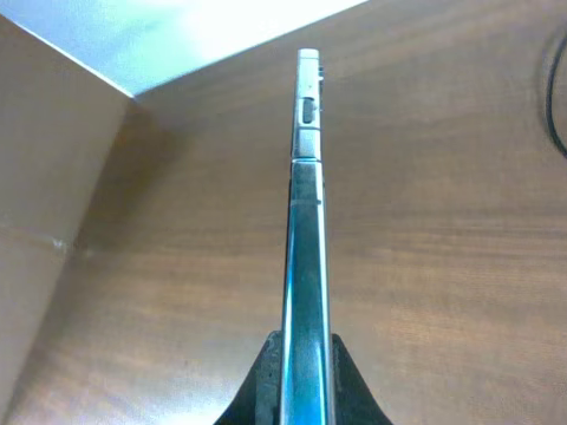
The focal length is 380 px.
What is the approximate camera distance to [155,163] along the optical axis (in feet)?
2.685

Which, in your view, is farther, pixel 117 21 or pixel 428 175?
pixel 117 21

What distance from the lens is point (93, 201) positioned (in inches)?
36.55

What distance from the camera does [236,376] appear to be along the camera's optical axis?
1.549ft

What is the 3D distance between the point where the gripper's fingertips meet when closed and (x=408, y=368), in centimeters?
29.9

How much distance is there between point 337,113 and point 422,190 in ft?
0.623

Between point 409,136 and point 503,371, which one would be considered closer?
point 503,371

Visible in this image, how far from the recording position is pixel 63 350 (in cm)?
75.1

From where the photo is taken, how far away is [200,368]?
513mm

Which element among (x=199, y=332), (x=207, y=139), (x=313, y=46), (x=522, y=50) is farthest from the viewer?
(x=207, y=139)

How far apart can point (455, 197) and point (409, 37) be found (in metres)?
0.258

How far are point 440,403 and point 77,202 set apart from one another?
86.4cm

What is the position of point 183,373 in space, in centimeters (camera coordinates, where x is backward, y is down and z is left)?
(-53.0, 21.9, 13.4)

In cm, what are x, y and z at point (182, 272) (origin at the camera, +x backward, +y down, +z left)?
(-61.7, 9.4, 15.7)

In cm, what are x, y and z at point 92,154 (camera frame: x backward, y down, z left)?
(-94.5, -14.0, 45.2)

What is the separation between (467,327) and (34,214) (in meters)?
0.868

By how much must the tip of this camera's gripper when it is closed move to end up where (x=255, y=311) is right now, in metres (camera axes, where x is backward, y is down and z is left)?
(-0.399, 0.091, 0.041)

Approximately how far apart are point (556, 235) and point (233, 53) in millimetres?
675

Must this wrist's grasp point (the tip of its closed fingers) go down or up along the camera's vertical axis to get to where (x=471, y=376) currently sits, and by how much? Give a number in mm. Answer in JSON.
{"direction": "down", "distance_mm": 105}

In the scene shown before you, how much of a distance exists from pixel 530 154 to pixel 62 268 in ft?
3.017

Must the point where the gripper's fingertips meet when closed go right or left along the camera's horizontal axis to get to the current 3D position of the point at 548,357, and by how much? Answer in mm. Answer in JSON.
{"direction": "right", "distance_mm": 203}

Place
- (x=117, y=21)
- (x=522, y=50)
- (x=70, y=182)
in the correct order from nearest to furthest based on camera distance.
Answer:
(x=522, y=50) < (x=117, y=21) < (x=70, y=182)

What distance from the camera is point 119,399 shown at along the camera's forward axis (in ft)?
1.941

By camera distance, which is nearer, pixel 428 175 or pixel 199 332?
pixel 428 175

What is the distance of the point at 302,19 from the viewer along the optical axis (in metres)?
0.662

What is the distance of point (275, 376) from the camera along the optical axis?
72mm

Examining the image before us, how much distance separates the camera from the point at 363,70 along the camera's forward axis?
54.2cm
